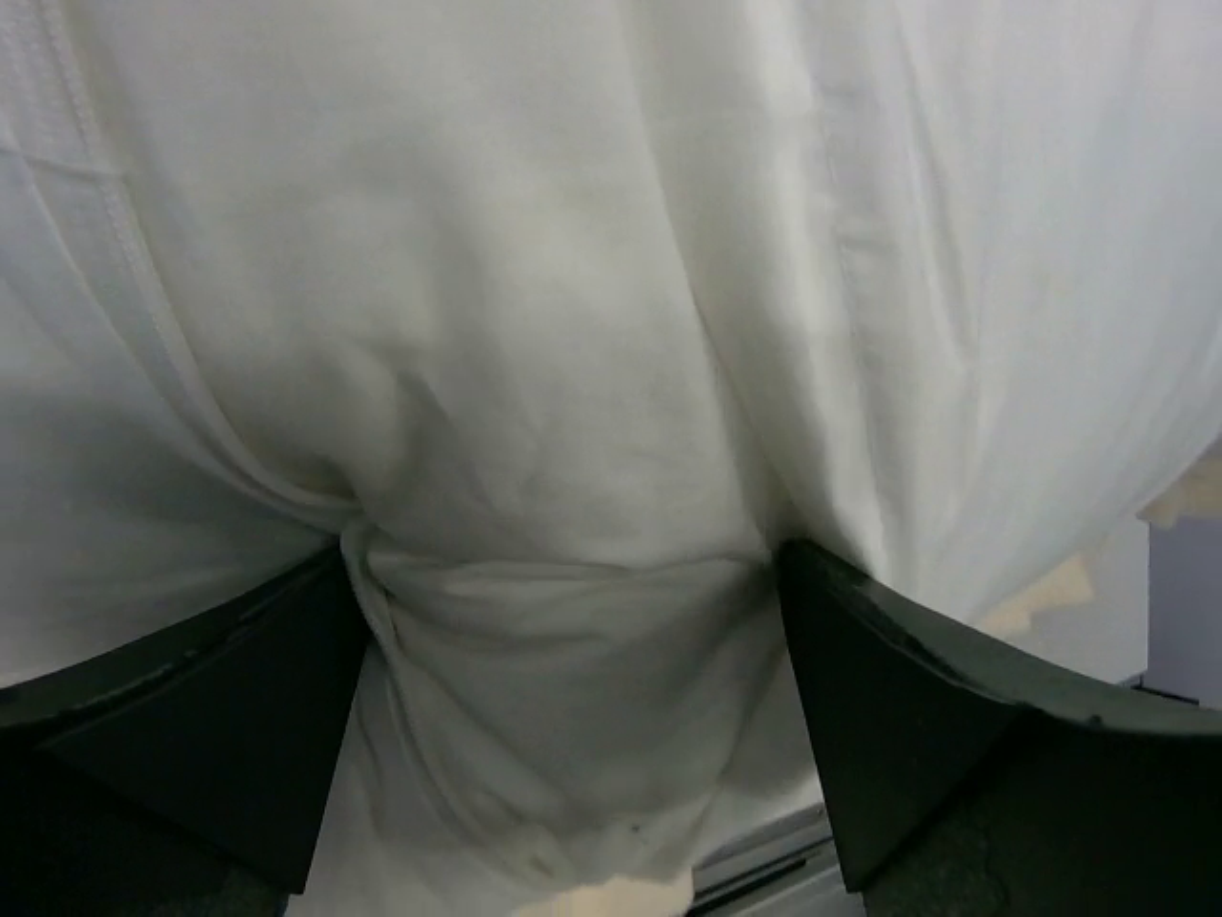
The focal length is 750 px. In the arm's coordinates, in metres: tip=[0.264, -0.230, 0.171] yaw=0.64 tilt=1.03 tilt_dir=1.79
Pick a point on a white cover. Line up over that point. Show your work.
White cover: pixel (562, 304)
Where the gripper would land: (581, 553)
Error right in the image ≈ -0.021 m
Error up in the image ≈ 0.042 m
Image right, in the arm's axes = (cos(yaw), sin(yaw)) = (cos(0.64), sin(0.64)) = (0.802, 0.597)
Image up, in the arm's axes = (-sin(yaw), cos(yaw)) = (-0.597, 0.802)
Move = error right × image right + error up × image up = -0.021 × (0.802, 0.597) + 0.042 × (-0.597, 0.802) = (-0.042, 0.021) m
Goal = tip + move = (0.264, -0.230) + (-0.042, 0.021) = (0.222, -0.209) m
Distance to move = √((-0.042)² + 0.021²) = 0.047 m
Lined up before moving (within 0.02 m)? 0.047 ≥ 0.02, so no
